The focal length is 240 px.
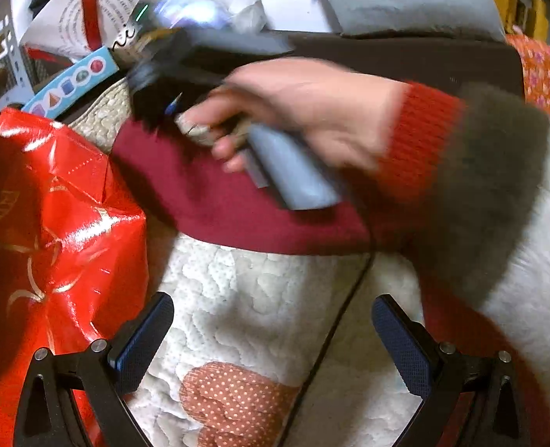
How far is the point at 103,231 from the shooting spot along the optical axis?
0.152m

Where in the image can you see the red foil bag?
(62, 219)

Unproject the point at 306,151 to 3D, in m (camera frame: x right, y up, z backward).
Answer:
(0.019, 0.044, -0.140)

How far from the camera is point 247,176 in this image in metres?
0.244

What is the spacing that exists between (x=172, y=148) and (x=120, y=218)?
10.3 centimetres

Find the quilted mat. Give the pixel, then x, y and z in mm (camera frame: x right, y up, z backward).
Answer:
(260, 289), at (-12, -55, -195)

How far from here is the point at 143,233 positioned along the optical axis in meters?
0.168

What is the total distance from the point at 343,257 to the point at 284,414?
0.146 metres

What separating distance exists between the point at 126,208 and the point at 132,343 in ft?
0.415

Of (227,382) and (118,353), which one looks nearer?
(118,353)

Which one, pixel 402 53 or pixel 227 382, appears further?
pixel 402 53

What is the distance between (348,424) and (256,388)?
0.079 m

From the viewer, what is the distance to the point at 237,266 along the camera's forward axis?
8.06 inches

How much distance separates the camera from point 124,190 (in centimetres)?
16.7

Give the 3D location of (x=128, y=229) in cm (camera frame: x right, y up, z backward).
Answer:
(-11.2, -0.4, -16.0)

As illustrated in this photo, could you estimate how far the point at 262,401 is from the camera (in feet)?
0.468

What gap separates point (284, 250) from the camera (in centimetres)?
21.4

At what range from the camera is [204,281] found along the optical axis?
19.4 centimetres
